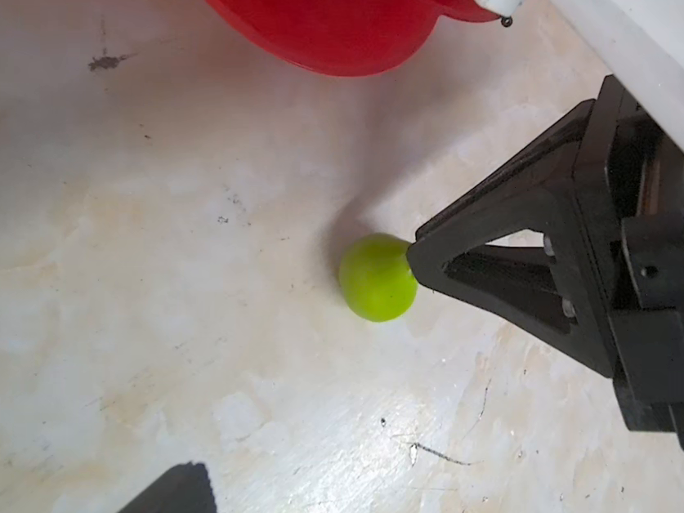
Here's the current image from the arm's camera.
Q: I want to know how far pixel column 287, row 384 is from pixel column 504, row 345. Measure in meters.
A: A string stretched from pixel column 287, row 384 to pixel column 504, row 345 would measure 0.111 metres.
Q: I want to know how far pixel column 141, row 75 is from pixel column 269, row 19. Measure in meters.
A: A string stretched from pixel column 141, row 75 to pixel column 269, row 19 would measure 0.052 metres.
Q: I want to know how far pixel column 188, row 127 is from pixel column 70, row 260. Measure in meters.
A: A string stretched from pixel column 188, row 127 to pixel column 70, row 260 would measure 0.052 metres.
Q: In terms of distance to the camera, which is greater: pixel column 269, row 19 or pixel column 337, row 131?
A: Seen from the camera, of pixel column 269, row 19 and pixel column 337, row 131 the further one is pixel column 337, row 131.
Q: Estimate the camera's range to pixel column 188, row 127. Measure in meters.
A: The range from the camera to pixel column 188, row 127 is 0.202 metres.
